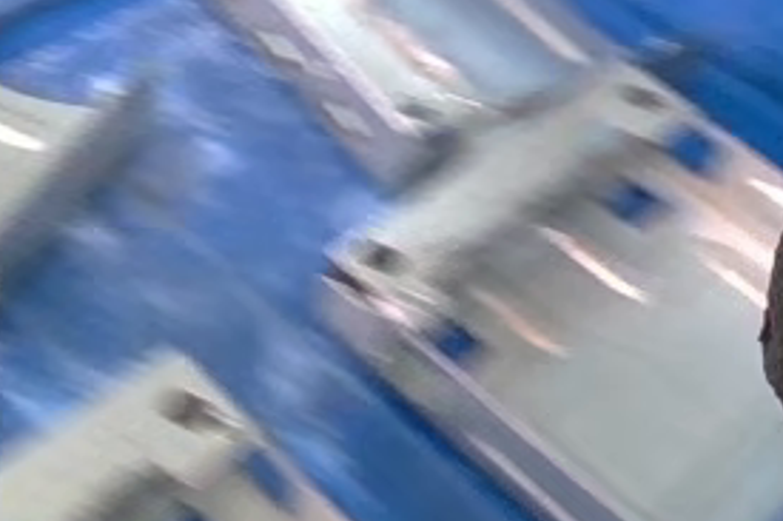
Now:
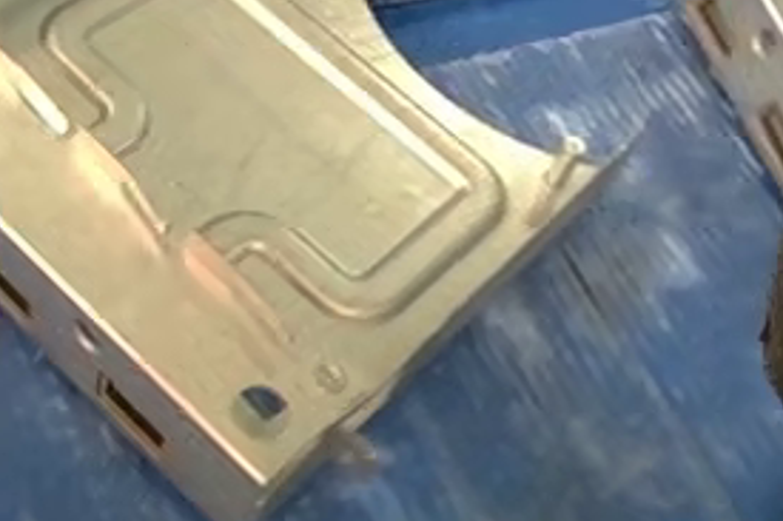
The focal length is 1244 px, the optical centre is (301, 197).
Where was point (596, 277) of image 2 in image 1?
[152, 184]
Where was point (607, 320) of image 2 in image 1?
[162, 210]
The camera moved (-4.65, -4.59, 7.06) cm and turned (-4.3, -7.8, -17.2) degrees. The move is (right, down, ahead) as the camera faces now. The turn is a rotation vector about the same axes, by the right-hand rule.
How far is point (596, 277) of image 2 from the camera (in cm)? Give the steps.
Match in image 1: (152, 184)
Lens distortion: small
With the camera's turn undone = (152, 184) rotated by (4.3, 7.8, 17.2) degrees = (344, 74)
Parallax in x = 344 − 596 = -252 px
Pixels from centre = 344 − 301 = 43 px
Depth = (focal length × move right − pixels from centre × move ahead) / parallax = (1244 × (-4.65) − 43 × 7.06) / (-252) = (-5784.6 − 303.58) / (-252) = -6088.18 / (-252) = 24.2 cm
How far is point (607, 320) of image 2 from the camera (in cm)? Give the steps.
Match in image 1: (162, 210)
Lens distortion: small
With the camera's turn undone = (162, 210) rotated by (4.3, 7.8, 17.2) degrees = (346, 102)
Parallax in x = 346 − 607 = -261 px
Pixels from centre = 346 − 301 = 45 px
Depth = (focal length × move right − pixels from centre × move ahead) / parallax = (1244 × (-4.65) − 45 × 7.06) / (-261) = (-5784.6 − 317.7) / (-261) = -6102.3 / (-261) = 23.4 cm
